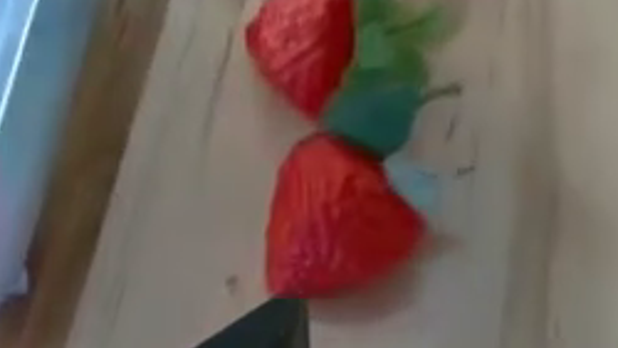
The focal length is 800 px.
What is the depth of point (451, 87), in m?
0.198
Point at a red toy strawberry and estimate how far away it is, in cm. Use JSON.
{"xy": [344, 223], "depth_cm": 15.1}
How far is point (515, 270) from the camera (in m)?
0.178
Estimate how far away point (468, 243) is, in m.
0.180
